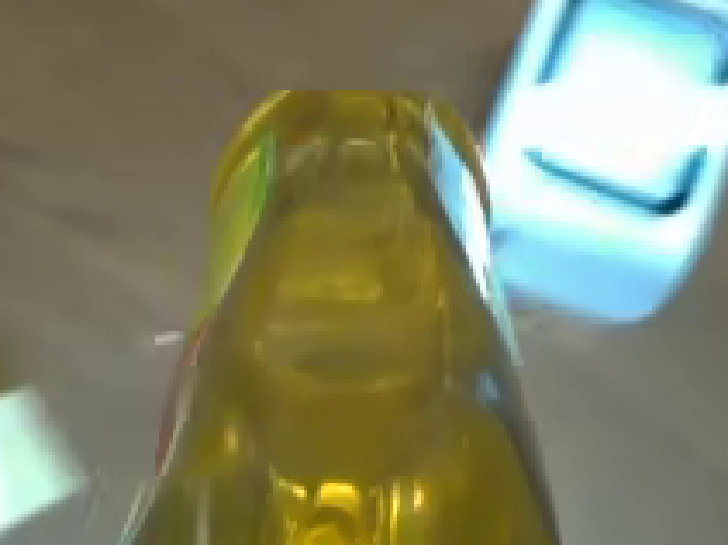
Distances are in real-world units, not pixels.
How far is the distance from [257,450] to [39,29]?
434mm

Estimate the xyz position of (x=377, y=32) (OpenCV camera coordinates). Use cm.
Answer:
(0.7, -11.0, 50.8)

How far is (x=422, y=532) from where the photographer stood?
87 mm

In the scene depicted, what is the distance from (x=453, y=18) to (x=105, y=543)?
0.28m

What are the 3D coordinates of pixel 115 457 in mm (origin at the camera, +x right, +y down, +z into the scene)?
(-93, 69, 425)

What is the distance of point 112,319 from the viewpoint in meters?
0.44

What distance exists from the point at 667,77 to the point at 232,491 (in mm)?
371

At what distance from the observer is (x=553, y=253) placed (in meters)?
0.44

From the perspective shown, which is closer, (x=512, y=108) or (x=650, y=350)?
(x=512, y=108)

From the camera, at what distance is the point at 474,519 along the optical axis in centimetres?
9.0

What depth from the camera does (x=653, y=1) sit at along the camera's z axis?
1.397ft

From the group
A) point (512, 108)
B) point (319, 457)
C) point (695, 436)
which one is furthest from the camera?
point (695, 436)

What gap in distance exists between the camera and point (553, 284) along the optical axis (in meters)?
0.46

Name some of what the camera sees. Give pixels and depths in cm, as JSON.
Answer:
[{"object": "yellow bottle", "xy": [346, 453], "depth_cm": 9.0}, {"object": "white scanner", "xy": [629, 139], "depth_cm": 42.2}]

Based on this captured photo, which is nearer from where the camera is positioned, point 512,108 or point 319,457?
point 319,457

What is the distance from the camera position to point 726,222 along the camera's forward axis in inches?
19.64

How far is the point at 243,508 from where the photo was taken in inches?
3.40

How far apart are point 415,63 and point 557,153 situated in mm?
109
